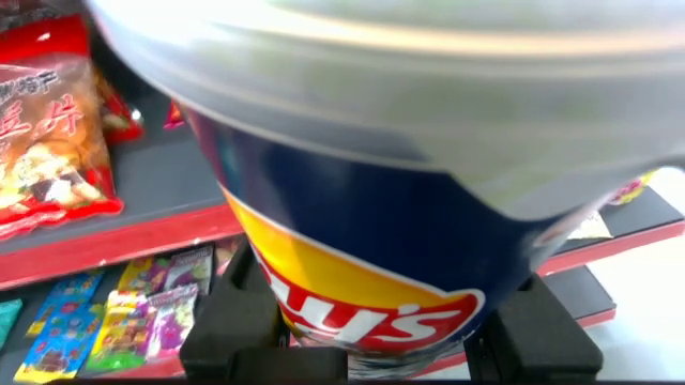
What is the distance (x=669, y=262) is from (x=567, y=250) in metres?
0.989

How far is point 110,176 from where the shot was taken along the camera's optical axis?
0.438m

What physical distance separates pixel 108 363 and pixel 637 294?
1.674m

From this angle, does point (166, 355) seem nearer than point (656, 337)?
Yes

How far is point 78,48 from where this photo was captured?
0.451 m

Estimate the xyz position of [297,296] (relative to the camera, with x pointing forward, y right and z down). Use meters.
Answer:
(0.065, -0.009, 0.018)

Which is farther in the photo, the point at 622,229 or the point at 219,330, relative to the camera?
the point at 622,229

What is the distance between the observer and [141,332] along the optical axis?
0.724 meters

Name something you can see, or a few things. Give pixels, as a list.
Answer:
- held blue can (353, 214)

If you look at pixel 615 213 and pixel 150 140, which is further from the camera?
pixel 615 213

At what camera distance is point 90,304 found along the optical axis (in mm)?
780

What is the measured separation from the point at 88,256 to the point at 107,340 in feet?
1.377

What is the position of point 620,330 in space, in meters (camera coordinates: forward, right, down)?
(1.206, 0.967, 0.457)

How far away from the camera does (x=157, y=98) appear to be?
57.9 centimetres

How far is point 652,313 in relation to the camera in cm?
124.6

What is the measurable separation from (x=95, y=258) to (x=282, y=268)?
0.459 metres

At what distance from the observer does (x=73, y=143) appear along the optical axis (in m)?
0.413

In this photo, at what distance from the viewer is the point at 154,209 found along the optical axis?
0.414 m
